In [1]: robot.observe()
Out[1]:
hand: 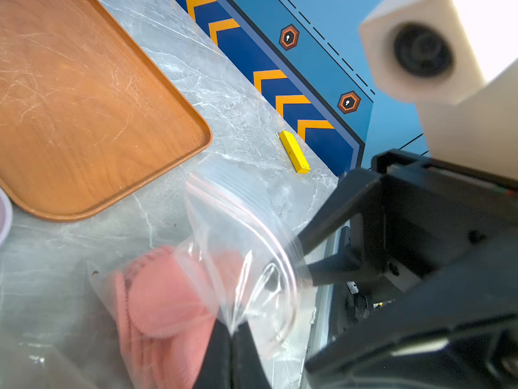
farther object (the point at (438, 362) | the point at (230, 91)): point at (230, 91)
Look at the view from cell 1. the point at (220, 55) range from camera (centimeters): 48.8
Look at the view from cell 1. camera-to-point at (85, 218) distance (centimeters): 15.1
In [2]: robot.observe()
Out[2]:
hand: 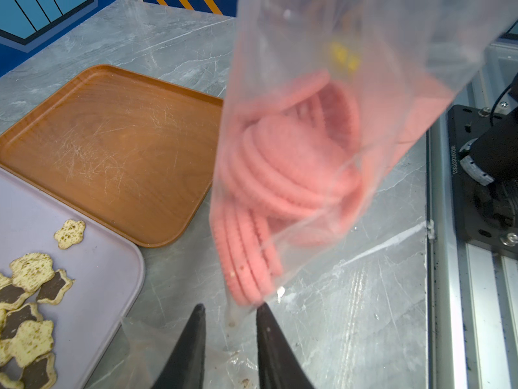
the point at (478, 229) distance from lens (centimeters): 25.1
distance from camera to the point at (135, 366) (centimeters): 17.1
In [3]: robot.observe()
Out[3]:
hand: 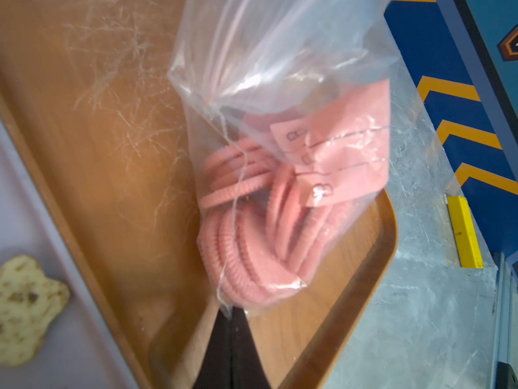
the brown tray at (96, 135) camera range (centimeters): 8.9
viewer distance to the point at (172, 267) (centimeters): 9.9
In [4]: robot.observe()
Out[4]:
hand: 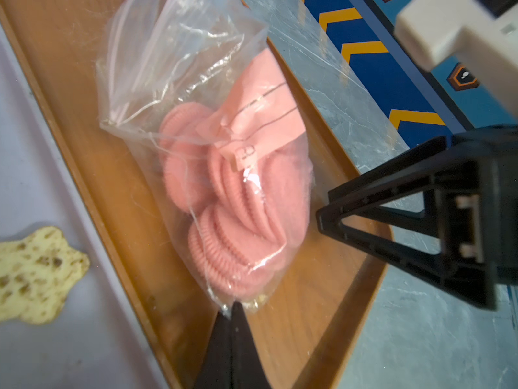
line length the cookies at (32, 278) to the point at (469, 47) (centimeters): 19.9
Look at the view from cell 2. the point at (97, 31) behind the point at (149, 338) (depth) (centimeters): 24.7
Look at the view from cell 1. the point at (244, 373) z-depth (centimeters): 6.1
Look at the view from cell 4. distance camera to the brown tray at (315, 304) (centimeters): 14.6
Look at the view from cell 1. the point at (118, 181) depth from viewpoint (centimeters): 18.8
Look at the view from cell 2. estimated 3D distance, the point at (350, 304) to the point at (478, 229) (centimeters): 15.5
